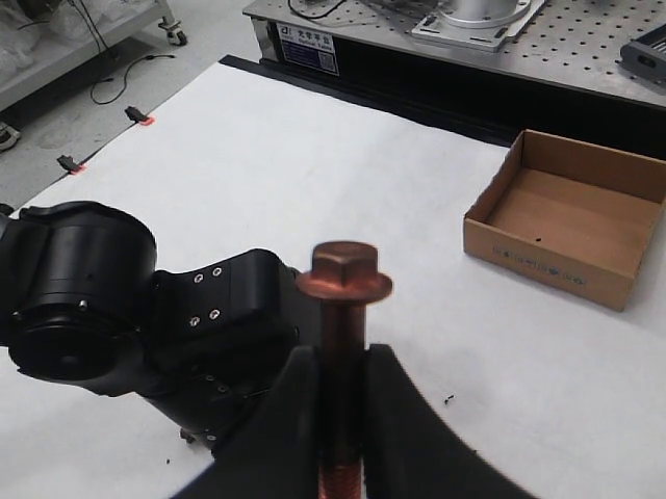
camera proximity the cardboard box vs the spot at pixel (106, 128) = The cardboard box.
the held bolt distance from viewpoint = 3.7 inches.
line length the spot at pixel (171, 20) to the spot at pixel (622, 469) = 95.9 inches.
